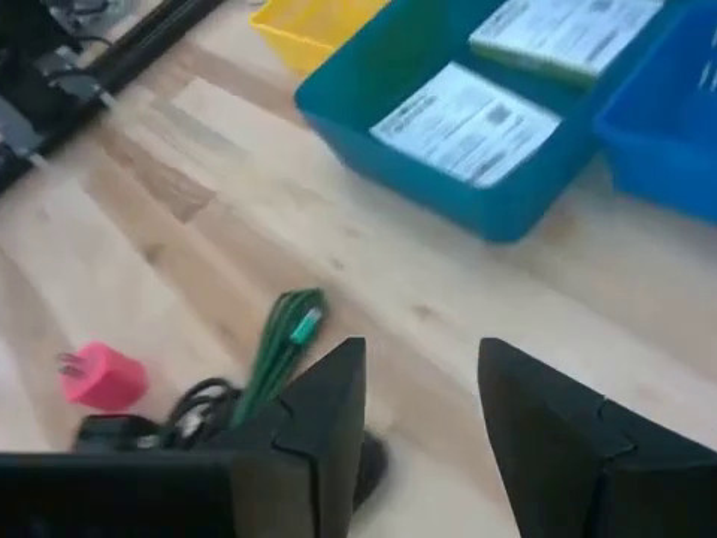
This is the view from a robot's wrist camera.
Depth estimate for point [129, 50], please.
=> 62.6 centimetres
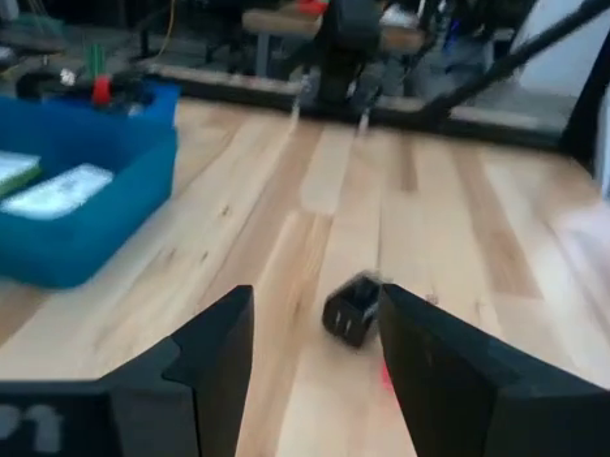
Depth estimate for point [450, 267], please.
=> 37.1 centimetres
